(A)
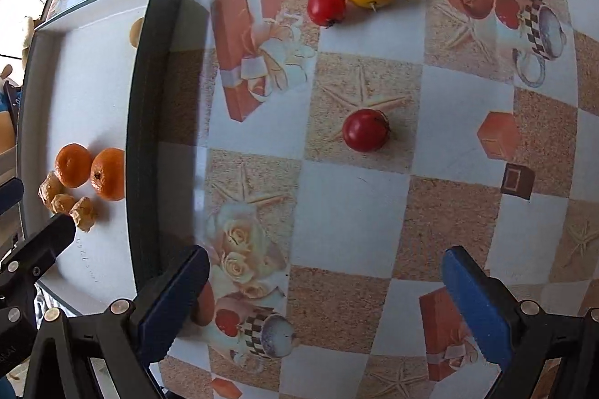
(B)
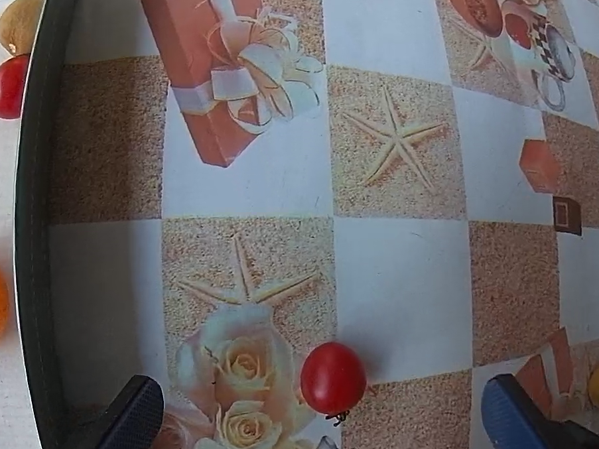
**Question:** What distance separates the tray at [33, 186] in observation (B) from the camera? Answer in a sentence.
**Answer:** It's about 0.098 m away.

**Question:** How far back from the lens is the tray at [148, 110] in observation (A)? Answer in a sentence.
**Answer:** Its depth is about 0.152 m.

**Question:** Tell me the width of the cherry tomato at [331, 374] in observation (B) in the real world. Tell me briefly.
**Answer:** Best guess: 0.023 m.

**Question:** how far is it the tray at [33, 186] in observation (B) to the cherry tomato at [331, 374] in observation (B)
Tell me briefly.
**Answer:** Looks like 0.111 m.

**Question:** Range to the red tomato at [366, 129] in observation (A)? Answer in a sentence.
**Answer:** I'd estimate 0.134 m.

